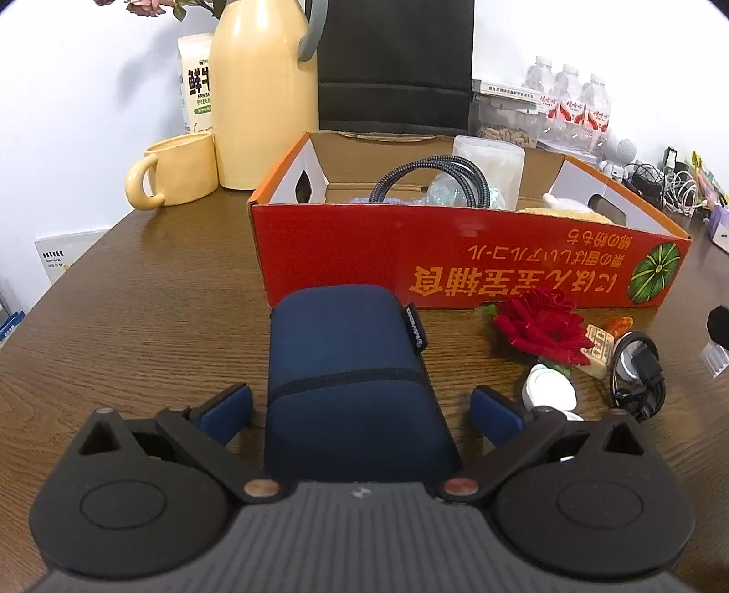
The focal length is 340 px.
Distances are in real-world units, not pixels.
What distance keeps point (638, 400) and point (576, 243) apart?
0.100 meters

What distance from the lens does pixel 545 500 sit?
0.165 ft

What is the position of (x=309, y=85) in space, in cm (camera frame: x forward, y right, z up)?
(34.0, -6.3, 25.9)

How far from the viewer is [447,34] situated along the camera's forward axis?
36.7 centimetres

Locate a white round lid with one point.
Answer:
(549,390)

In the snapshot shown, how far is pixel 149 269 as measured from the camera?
0.827 ft

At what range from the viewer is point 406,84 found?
426 millimetres

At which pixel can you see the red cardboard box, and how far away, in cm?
(456, 247), 17.7 cm

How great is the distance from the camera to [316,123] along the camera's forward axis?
387mm

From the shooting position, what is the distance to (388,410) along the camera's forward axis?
12.1 centimetres

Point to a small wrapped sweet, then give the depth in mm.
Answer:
[602, 345], 165 mm

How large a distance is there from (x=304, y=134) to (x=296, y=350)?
261mm

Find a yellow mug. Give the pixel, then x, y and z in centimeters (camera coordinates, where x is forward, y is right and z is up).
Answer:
[176, 171], at (34.2, -22.4, 15.9)

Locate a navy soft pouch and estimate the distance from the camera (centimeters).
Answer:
(351, 379), 13.1 centimeters

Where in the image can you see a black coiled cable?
[638, 374]

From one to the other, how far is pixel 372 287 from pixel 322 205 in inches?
1.98

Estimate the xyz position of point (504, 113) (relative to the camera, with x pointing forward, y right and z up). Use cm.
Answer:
(42.8, 21.5, 29.1)

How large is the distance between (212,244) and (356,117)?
1.033ft

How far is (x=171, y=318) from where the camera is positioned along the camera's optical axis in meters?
0.203

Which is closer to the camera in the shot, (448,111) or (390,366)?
(390,366)

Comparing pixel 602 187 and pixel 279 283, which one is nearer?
pixel 279 283

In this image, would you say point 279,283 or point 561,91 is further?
point 561,91

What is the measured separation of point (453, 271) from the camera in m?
0.188
